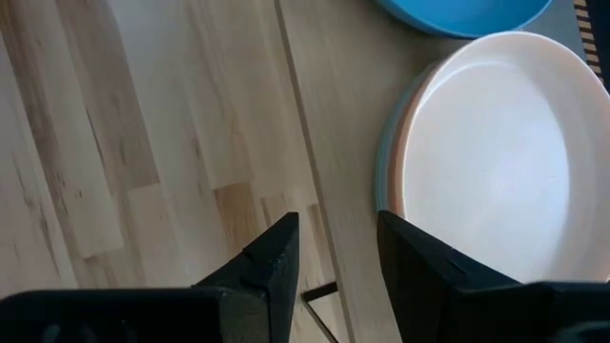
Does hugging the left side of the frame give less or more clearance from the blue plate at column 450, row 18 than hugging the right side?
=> More.
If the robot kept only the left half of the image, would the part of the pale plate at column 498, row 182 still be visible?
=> No.
